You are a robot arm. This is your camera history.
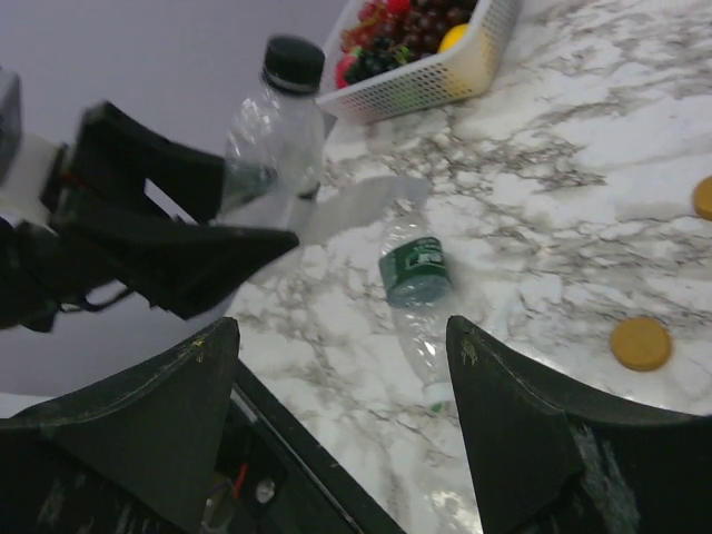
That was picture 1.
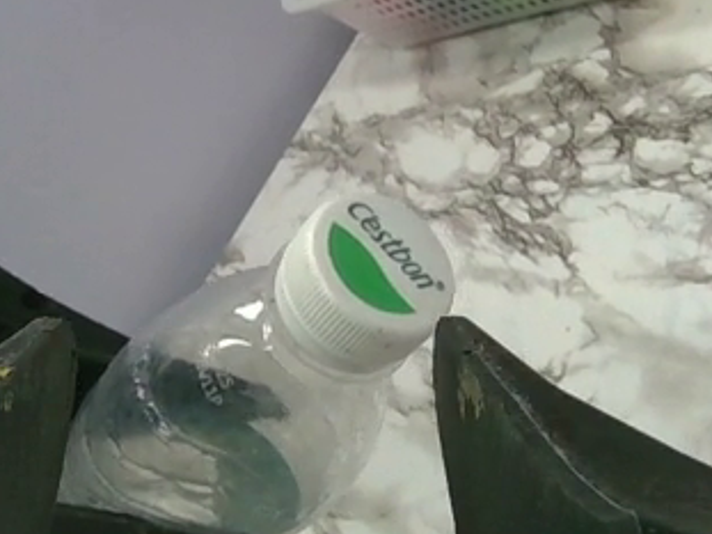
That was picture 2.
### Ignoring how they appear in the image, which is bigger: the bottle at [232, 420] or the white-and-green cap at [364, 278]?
The bottle

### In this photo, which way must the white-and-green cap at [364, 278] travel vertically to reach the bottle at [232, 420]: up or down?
Down

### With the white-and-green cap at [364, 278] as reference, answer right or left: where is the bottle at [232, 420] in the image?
Left

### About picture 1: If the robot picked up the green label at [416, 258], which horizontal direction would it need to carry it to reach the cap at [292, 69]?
Left

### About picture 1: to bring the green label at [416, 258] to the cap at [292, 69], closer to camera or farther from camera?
Closer

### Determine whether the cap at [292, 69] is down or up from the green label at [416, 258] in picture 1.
Up

